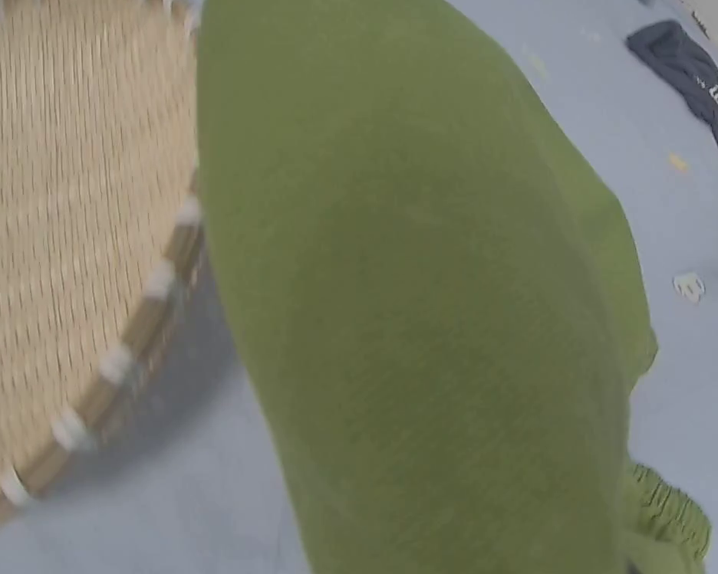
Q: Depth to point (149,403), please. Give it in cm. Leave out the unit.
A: 19.1
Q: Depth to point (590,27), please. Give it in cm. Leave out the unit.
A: 45.9
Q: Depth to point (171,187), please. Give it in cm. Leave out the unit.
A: 21.6
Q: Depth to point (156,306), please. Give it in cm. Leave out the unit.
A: 13.3
